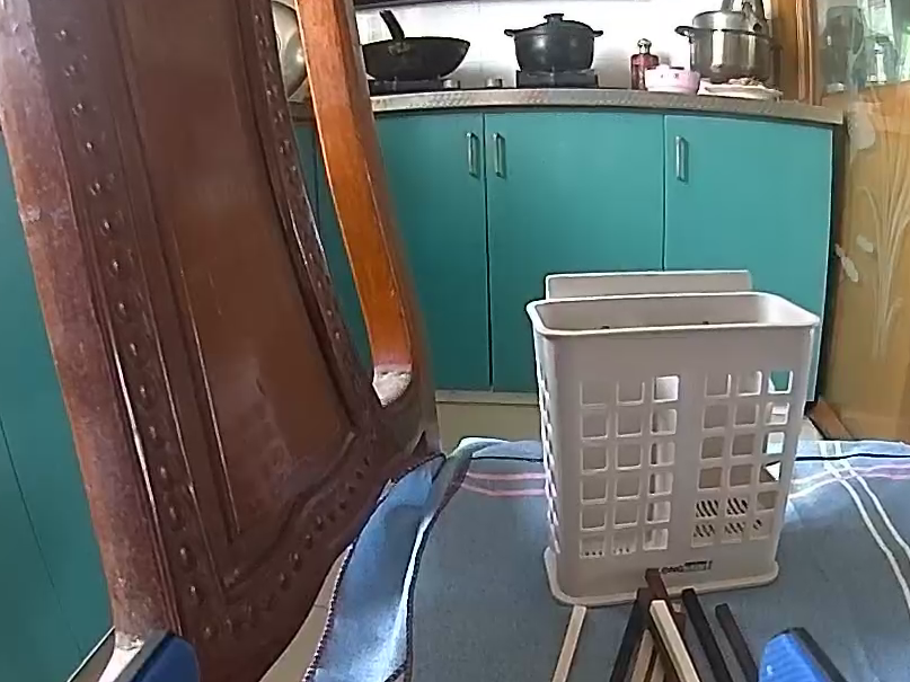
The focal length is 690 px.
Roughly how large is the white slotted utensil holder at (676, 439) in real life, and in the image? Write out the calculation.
Real size ≈ 18.2 cm
Edge pixels: (670, 272), (693, 589)
Size in the image = √((693 − 670)² + (589 − 272)²) = 318 px
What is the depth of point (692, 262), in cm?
157.8
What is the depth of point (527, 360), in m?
1.75
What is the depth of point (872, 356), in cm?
132.8
